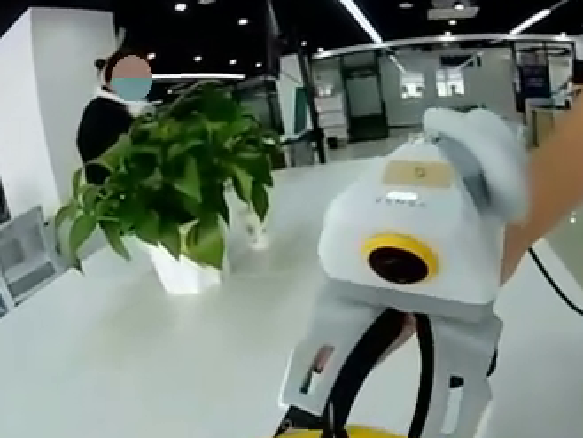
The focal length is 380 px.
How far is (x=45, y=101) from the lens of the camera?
251.7 centimetres

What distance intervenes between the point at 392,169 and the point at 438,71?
577.2 centimetres

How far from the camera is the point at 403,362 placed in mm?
354

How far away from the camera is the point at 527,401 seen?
0.254 metres

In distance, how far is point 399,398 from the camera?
306mm

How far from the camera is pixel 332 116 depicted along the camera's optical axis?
219.10 inches

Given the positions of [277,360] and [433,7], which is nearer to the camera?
[277,360]

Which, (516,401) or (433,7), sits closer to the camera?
(516,401)

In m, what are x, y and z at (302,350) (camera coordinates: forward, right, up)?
(0.169, 0.004, -0.062)

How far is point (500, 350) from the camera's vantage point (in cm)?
32.9

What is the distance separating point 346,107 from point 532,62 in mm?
3091

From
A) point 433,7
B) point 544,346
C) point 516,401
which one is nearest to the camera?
point 516,401

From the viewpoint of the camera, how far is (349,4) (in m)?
4.342

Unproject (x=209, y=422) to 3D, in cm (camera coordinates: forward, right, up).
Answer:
(32.2, -8.5, -19.6)

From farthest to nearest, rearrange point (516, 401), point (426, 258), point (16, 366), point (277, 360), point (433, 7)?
point (433, 7)
point (16, 366)
point (277, 360)
point (516, 401)
point (426, 258)

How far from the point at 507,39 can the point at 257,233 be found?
230.42 inches

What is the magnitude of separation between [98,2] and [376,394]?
4085 mm

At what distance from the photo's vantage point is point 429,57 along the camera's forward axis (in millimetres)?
4990

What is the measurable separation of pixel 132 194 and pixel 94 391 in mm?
282

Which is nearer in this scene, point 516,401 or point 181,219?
point 516,401

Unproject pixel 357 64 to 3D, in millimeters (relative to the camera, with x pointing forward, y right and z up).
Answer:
(5246, 931, 2340)

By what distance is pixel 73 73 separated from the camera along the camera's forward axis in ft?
9.116

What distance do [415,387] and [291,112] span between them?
1.721 m
